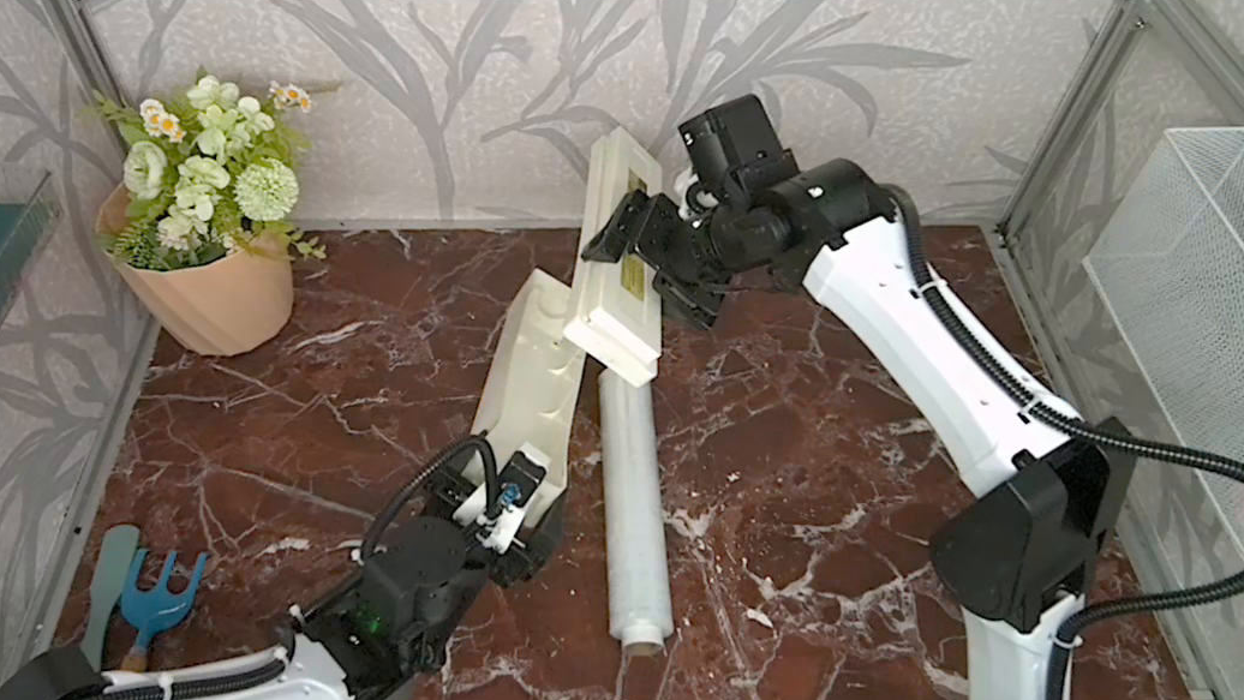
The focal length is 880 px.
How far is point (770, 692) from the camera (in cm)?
84.2
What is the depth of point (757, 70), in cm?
109.1
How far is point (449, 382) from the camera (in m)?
1.07
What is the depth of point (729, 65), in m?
1.09
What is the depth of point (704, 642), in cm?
87.2
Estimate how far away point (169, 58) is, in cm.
106.5
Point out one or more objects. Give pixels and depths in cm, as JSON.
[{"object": "teal garden trowel", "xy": [118, 551], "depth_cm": 91.6}, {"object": "terracotta flower pot", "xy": [238, 300], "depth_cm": 97.0}, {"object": "green white artificial flowers", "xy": [213, 174], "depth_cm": 88.3}]
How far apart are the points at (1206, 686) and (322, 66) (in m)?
1.16
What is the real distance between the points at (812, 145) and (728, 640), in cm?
65.2
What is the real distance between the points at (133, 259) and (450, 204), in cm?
43.8
